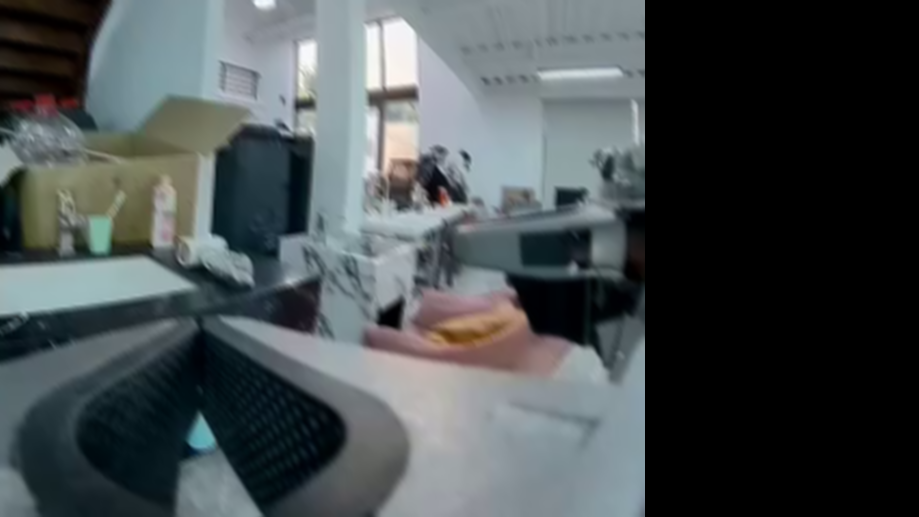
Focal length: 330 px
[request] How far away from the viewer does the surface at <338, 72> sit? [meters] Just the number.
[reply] 1.70
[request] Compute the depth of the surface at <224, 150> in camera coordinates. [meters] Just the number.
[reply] 1.48
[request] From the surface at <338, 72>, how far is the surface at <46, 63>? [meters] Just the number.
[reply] 2.10
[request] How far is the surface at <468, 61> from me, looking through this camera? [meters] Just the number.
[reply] 4.32
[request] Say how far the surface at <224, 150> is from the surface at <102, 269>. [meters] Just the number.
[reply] 1.01
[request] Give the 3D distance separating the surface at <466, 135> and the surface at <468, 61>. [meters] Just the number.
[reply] 1.39
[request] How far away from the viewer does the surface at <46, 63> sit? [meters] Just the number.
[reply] 1.46
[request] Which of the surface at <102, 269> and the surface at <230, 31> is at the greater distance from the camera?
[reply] surface at <230, 31>
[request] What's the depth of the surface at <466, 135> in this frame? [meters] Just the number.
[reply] 5.50
